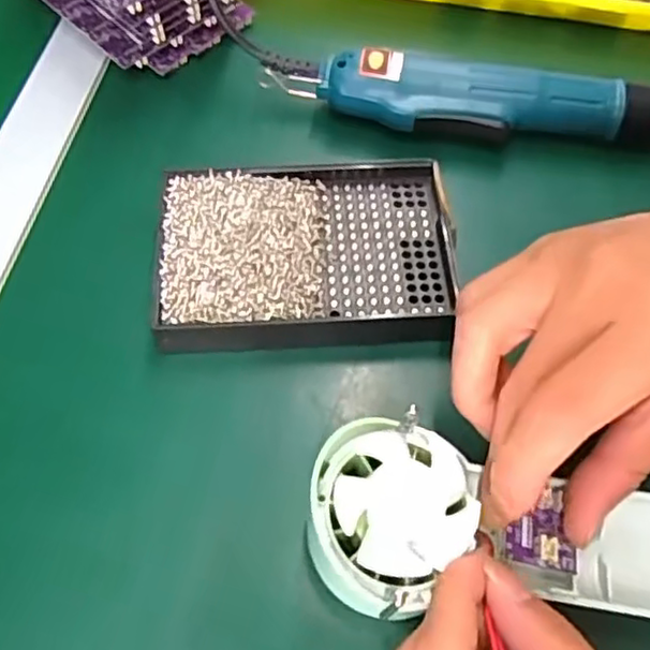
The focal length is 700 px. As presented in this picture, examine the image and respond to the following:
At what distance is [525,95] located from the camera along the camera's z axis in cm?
36.2

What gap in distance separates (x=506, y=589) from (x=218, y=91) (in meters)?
0.306

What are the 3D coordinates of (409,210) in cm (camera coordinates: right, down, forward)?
(4.2, -5.7, 34.5)

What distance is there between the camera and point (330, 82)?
1.215 ft

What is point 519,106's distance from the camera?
0.363m

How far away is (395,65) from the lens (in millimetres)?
365

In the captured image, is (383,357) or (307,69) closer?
(383,357)

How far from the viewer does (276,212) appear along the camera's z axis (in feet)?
1.098

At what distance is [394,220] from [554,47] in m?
0.190

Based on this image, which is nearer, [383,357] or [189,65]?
[383,357]

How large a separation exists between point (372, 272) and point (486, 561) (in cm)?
13.7

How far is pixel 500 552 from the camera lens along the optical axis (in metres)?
0.258

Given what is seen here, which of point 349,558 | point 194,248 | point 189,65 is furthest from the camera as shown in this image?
point 189,65

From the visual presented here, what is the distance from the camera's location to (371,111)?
1.211 ft

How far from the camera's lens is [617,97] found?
36.0 centimetres

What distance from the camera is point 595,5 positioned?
404 mm

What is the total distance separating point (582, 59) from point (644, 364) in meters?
0.286

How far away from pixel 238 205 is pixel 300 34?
6.61 inches

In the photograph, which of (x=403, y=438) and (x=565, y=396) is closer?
(x=565, y=396)

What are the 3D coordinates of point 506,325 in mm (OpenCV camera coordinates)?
(62, 0, 244)

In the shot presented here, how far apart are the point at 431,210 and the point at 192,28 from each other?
0.184 m

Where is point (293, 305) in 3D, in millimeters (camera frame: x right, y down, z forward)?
(-14, -9, 314)

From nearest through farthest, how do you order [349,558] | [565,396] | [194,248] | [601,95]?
[565,396] < [349,558] < [194,248] < [601,95]
